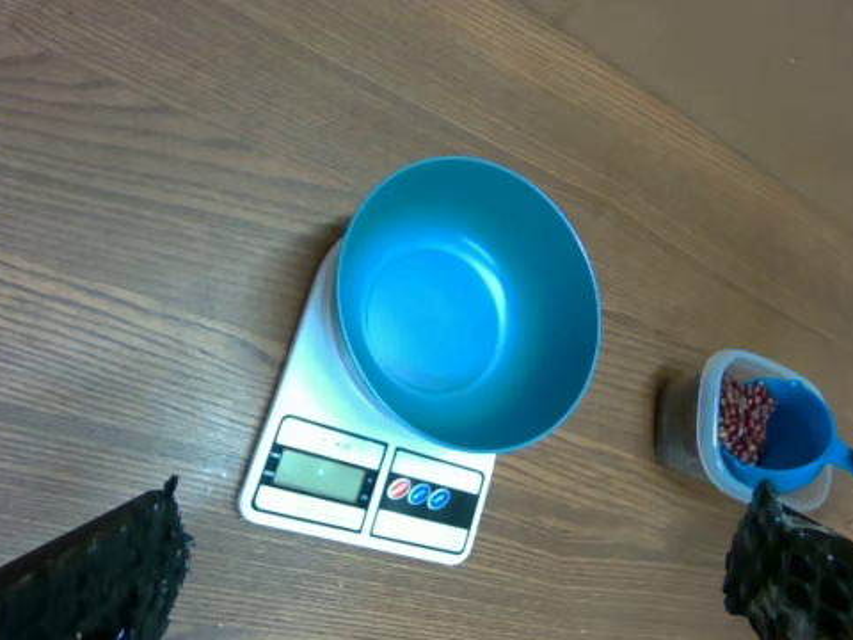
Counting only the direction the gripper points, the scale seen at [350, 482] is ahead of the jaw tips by 7.8 inches.
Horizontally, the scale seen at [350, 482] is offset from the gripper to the left.
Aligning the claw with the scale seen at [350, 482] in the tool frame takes 2.8 inches to the left and 6.6 inches down.
